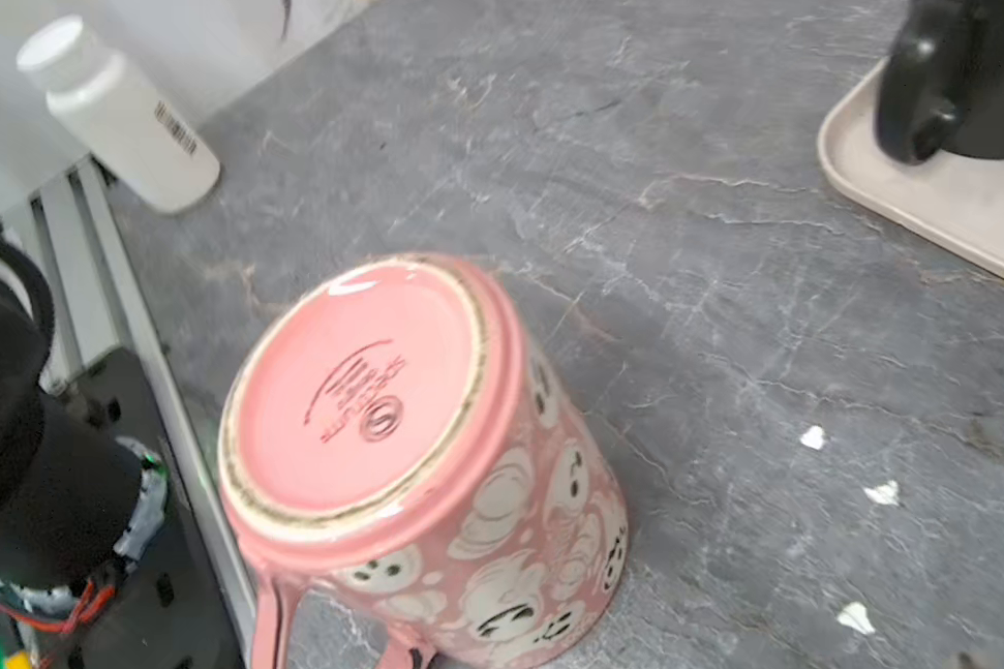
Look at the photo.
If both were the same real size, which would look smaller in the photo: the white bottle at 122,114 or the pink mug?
the white bottle
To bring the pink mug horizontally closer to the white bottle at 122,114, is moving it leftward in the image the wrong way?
no
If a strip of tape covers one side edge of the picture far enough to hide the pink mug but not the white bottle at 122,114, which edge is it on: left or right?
right
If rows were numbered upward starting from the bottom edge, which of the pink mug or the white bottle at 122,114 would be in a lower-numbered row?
the pink mug
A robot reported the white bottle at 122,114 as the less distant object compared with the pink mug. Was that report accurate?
no
